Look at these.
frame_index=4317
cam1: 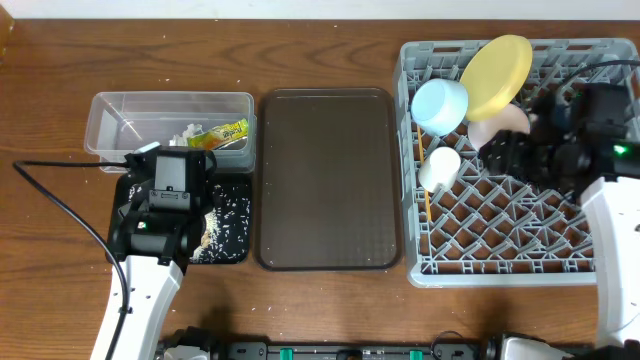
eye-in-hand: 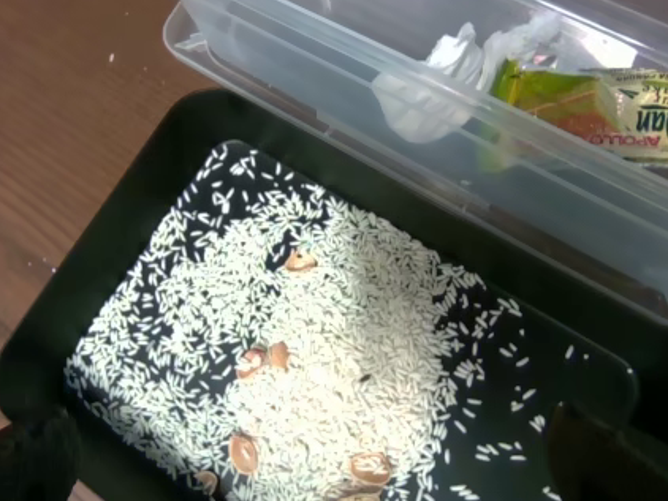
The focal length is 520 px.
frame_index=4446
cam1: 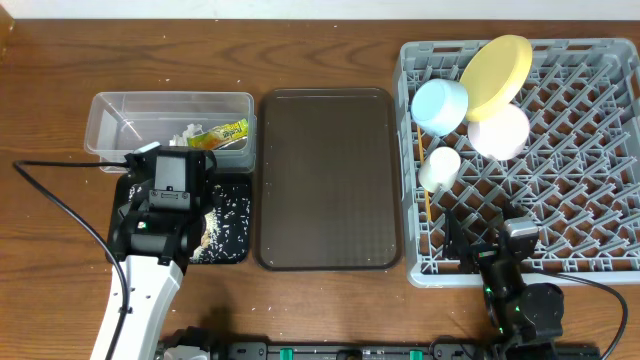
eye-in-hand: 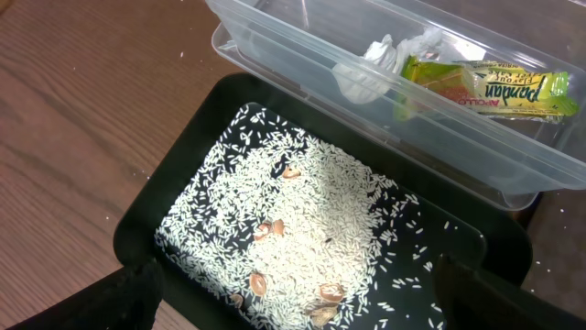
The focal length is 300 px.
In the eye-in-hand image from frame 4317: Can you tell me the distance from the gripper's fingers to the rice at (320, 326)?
16.5 centimeters
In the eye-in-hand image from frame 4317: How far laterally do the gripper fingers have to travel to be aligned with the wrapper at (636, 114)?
Right 16.1 centimeters
